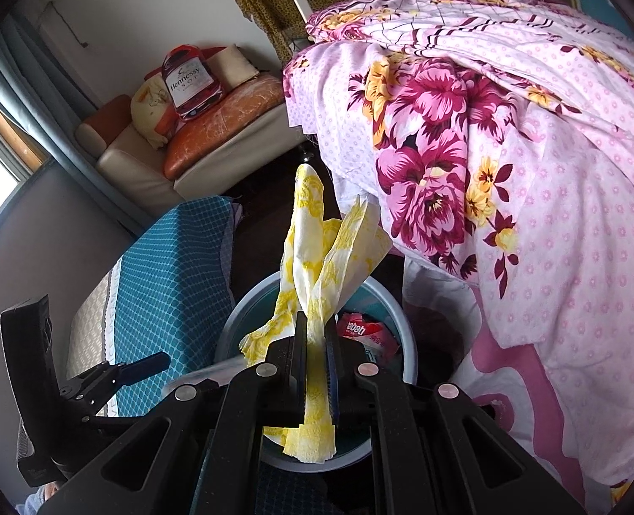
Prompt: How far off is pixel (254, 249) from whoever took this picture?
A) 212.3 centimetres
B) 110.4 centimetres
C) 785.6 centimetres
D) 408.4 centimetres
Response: B

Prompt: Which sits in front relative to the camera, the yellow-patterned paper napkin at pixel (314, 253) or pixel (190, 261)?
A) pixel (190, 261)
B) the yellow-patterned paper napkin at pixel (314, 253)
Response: B

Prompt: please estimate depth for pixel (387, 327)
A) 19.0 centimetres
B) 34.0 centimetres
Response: B

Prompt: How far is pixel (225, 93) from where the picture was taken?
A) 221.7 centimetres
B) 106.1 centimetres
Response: B

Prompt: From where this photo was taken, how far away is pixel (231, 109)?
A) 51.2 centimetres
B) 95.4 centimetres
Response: B

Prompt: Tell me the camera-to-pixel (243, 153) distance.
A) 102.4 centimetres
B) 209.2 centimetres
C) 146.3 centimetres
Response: A

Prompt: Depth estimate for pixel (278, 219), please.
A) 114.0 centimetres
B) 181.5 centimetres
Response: A

